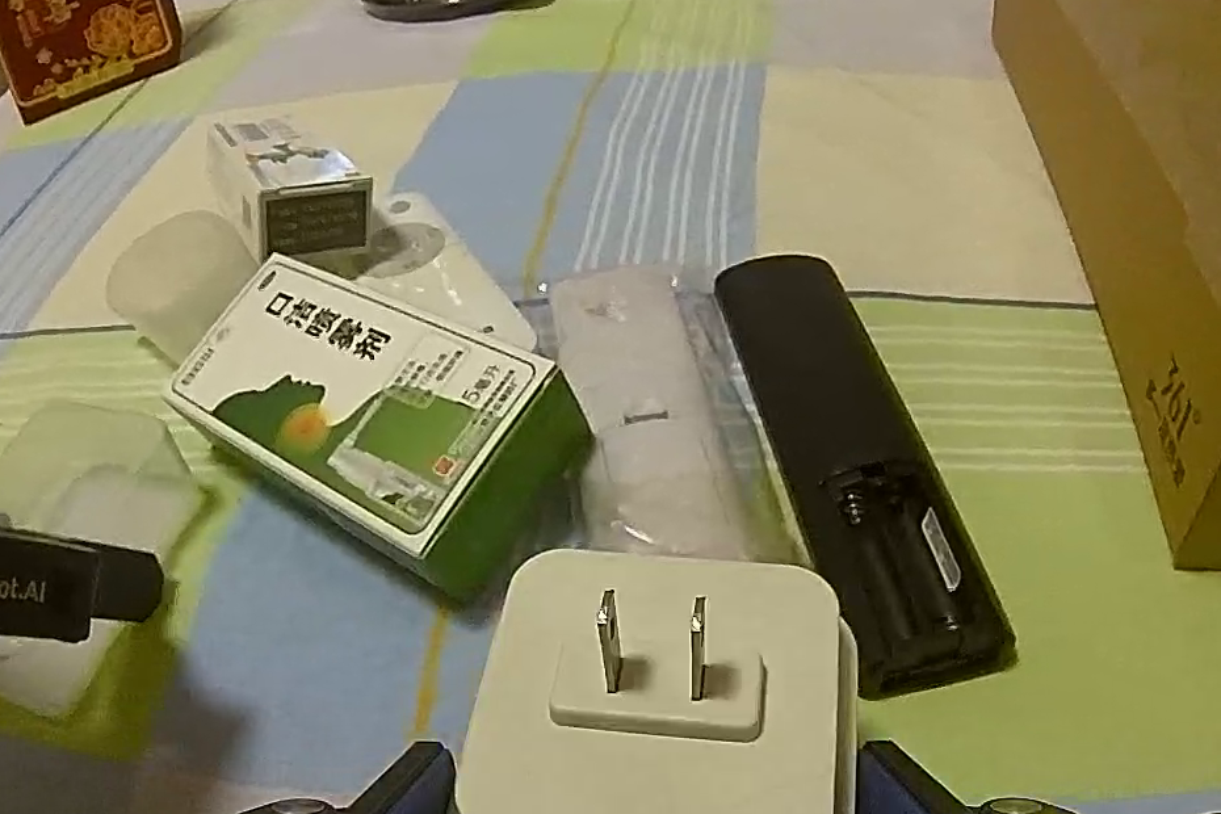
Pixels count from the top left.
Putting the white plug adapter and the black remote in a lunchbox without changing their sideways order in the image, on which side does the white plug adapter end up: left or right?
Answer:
Left
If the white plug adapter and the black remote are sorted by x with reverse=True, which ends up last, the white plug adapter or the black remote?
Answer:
The white plug adapter
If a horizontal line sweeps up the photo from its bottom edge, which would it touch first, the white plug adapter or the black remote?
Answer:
The white plug adapter
